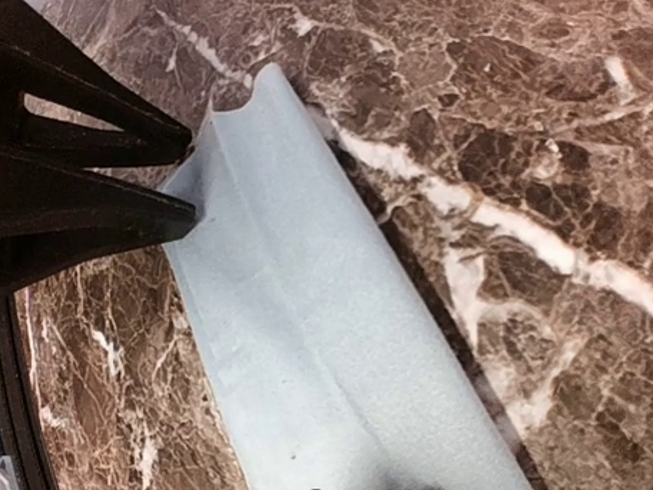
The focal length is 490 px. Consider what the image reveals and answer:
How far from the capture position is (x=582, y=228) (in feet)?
0.278

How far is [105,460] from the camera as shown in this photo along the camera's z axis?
0.166 m

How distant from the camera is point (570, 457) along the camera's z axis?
77mm

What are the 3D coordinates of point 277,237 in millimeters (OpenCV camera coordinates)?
(-13, -2, 127)

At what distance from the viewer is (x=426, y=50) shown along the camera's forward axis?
4.49 inches

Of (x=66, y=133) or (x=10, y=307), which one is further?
(x=10, y=307)

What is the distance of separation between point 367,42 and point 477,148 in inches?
1.87

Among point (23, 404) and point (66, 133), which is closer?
point (66, 133)

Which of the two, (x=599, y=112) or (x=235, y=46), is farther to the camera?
(x=235, y=46)

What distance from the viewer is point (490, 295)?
3.68 inches

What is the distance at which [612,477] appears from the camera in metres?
0.071

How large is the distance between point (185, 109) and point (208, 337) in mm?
85

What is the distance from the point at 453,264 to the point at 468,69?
4.6 centimetres

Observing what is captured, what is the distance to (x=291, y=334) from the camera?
11.9 cm

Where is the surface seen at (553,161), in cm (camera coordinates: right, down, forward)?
(4.5, -1.7, 9.0)

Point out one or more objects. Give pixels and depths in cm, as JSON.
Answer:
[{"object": "cloth", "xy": [328, 335], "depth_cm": 11.2}]

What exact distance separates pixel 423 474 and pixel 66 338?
6.85 inches

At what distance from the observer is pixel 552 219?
0.291 ft
